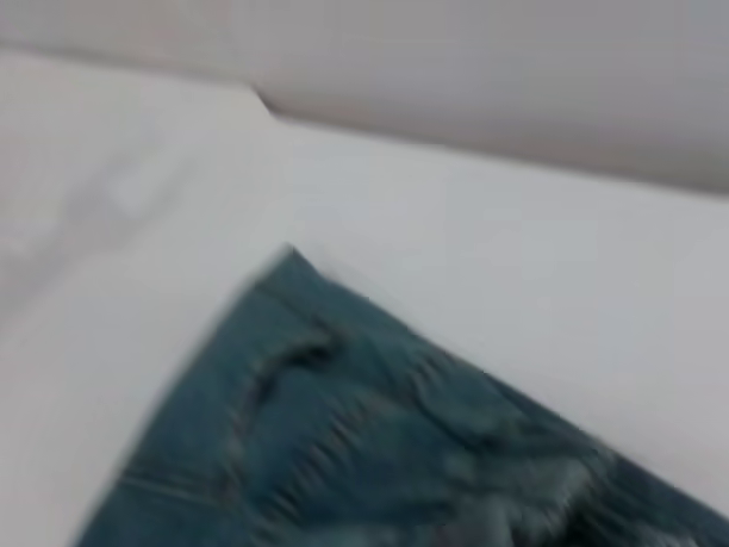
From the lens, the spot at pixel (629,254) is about 13.8 inches away.
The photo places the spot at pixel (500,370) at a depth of 13.2 inches.
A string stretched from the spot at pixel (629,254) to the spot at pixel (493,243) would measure 2.7 inches.
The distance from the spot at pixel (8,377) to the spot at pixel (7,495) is 3.4 inches.
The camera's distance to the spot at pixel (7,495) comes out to 15.4 inches.
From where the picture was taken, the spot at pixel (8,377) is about 17.8 inches away.
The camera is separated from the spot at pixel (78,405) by 16.4 inches.
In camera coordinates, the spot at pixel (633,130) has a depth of 14.9 inches.
